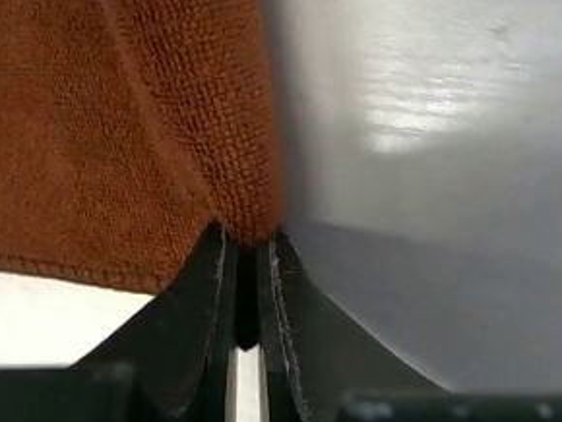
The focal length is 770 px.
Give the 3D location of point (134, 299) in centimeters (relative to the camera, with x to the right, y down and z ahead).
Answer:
(-3.6, 2.1, 18.7)

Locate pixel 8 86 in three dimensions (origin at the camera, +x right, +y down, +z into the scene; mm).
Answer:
(-65, -30, 178)

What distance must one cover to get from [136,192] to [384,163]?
0.058m

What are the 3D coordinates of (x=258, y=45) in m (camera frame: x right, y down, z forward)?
(-0.004, -0.030, 0.135)

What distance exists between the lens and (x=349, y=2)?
0.418 ft

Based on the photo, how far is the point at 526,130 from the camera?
117 millimetres

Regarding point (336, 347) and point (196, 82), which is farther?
point (196, 82)

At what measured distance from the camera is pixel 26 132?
7.08 inches

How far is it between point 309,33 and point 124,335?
6.7 cm

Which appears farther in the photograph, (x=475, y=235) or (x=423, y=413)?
(x=475, y=235)

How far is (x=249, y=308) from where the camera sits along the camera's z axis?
5.36 inches

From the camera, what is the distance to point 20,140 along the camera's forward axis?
18.2 centimetres

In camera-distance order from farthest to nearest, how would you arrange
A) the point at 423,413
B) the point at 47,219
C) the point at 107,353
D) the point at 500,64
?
the point at 47,219 > the point at 500,64 > the point at 107,353 > the point at 423,413

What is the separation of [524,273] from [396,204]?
0.024 m

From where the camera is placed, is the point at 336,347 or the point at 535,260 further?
the point at 535,260

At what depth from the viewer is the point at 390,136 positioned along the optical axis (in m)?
0.131

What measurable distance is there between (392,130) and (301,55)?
0.072 ft

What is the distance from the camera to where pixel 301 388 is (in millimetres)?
74

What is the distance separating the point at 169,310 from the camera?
0.326ft

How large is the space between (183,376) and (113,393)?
39mm

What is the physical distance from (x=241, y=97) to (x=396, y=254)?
0.129ft

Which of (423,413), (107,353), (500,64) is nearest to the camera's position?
(423,413)

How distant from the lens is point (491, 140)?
0.396 feet
